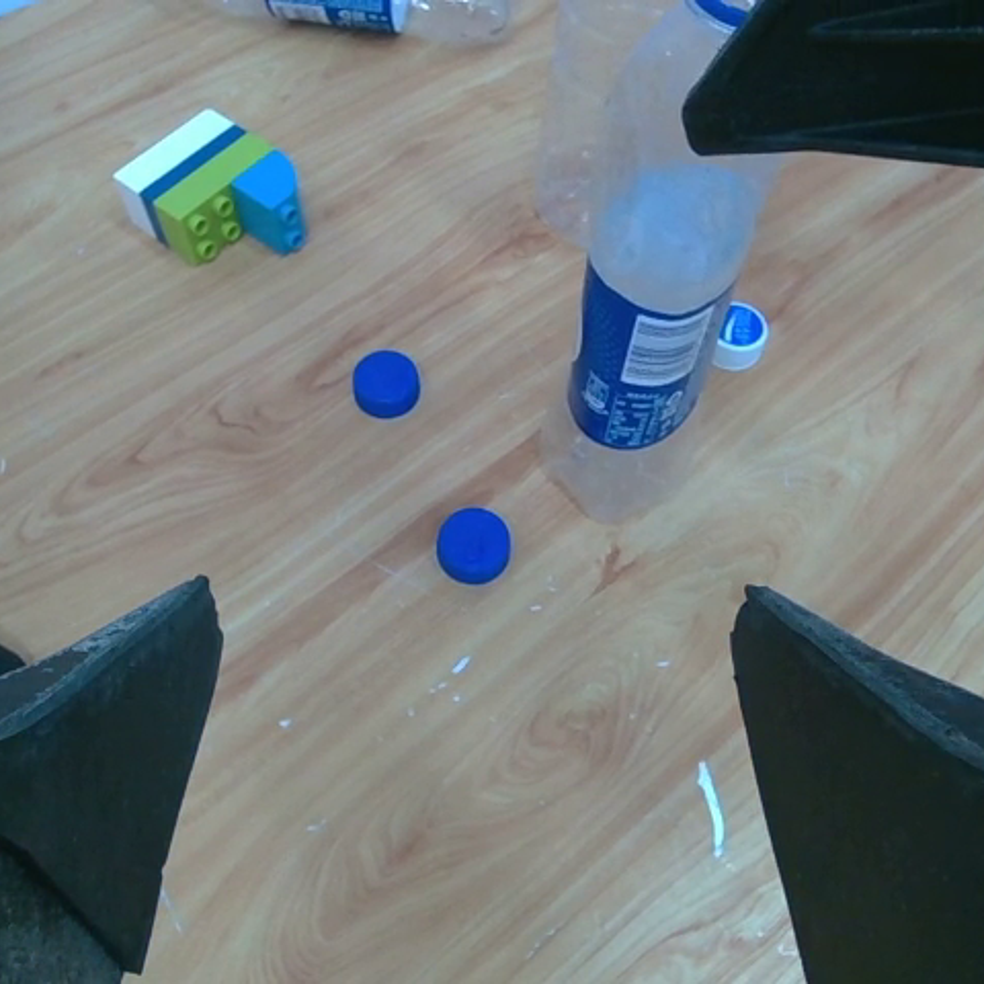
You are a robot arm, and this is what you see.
the bottle at (677, 199) along-axis offset from fingertips:
5.1 inches.
tool tip to the blue cap at (472, 544) along axis:
5.1 inches.
L/R of the bottle at (677, 199) w.r.t. gripper:
Right.
